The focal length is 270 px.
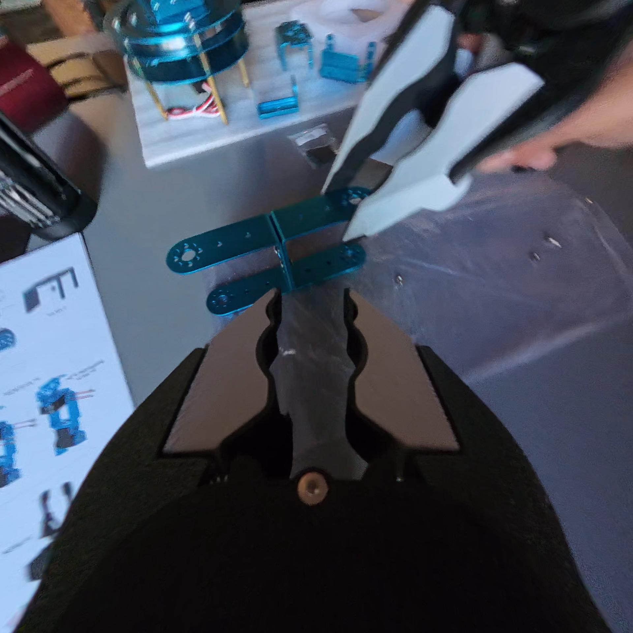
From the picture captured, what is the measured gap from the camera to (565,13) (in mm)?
91

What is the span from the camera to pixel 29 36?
212.0 cm

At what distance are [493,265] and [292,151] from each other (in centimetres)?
21.3

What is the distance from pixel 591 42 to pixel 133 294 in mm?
276

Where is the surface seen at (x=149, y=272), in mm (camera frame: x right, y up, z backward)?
(-137, 36, -217)

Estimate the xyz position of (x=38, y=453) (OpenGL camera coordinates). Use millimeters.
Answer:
(-173, -85, -165)

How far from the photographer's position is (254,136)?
278 mm

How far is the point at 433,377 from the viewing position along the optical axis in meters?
0.082

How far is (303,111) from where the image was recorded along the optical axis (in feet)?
0.936

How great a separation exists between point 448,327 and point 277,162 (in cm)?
21.9

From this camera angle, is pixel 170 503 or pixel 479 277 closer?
pixel 170 503

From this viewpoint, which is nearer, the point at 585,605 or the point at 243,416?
the point at 585,605

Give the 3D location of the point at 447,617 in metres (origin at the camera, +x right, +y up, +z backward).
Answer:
(0.019, -0.043, -0.038)

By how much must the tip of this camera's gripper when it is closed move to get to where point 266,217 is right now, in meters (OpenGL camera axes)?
(-0.030, 0.045, -0.008)

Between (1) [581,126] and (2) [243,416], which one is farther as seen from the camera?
(1) [581,126]

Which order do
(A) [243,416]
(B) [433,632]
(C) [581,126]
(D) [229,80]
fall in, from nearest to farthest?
1. (B) [433,632]
2. (A) [243,416]
3. (C) [581,126]
4. (D) [229,80]

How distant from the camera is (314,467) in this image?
15.5 centimetres

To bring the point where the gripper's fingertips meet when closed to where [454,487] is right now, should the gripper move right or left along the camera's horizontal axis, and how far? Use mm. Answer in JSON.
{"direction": "right", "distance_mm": 29}

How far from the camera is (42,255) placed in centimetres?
22.8

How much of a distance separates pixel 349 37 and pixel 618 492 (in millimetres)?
470

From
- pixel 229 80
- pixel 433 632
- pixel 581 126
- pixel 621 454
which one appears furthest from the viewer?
pixel 229 80

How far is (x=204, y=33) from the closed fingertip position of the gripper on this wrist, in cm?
24.8

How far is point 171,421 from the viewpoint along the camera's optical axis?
0.068 metres

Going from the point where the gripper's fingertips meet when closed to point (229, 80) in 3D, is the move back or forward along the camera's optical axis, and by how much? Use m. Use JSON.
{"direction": "forward", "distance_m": 0.162}

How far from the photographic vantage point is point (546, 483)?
146 millimetres

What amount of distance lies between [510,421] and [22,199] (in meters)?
0.373

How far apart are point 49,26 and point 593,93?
3850mm
